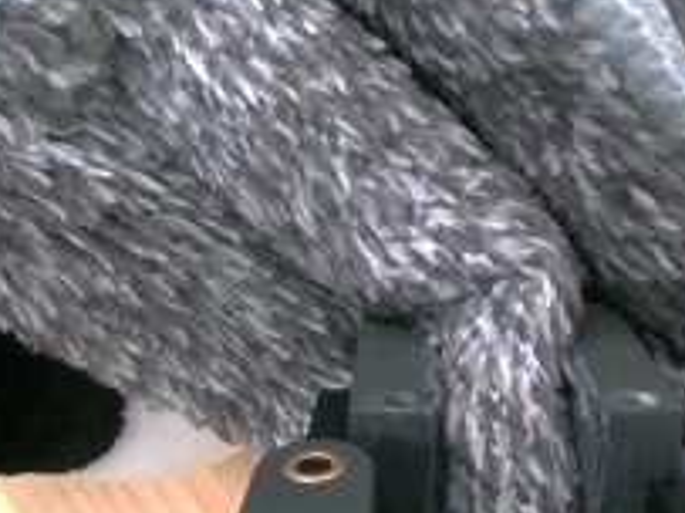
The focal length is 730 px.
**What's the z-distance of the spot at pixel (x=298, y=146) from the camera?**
Its depth is about 106 millimeters.

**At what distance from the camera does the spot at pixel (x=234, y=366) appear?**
That's 100 millimeters.

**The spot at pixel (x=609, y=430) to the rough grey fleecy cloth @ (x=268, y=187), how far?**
That's roughly 52 millimeters.

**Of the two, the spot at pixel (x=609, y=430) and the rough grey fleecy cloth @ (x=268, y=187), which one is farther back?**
The rough grey fleecy cloth @ (x=268, y=187) is further.

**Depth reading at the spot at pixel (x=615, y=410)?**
The spot at pixel (x=615, y=410) sits about 72 millimeters away.

